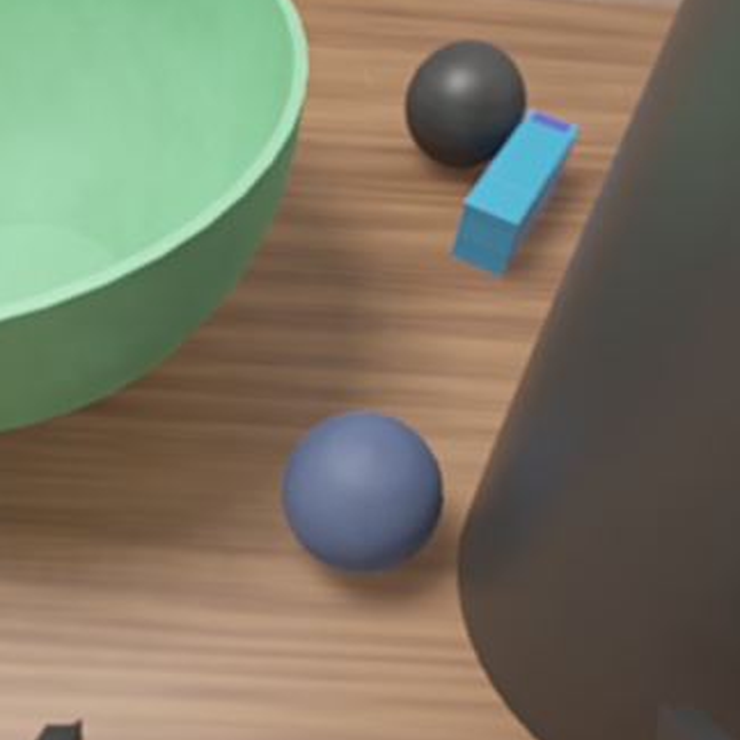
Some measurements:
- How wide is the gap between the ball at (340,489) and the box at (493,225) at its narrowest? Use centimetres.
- 8.8 centimeters.
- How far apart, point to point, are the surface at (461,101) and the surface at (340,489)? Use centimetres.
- 15.6 centimeters.
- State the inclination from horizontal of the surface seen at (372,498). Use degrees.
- 34 deg.
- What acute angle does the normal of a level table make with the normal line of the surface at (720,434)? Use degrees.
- 90 deg.
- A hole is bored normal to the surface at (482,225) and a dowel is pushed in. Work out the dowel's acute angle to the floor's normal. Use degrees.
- 90 deg.
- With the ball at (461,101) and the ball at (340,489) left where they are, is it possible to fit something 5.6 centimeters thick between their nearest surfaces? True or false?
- True.
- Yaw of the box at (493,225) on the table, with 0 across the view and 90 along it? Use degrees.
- 62 deg.
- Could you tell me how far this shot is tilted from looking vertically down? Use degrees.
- 39 deg.
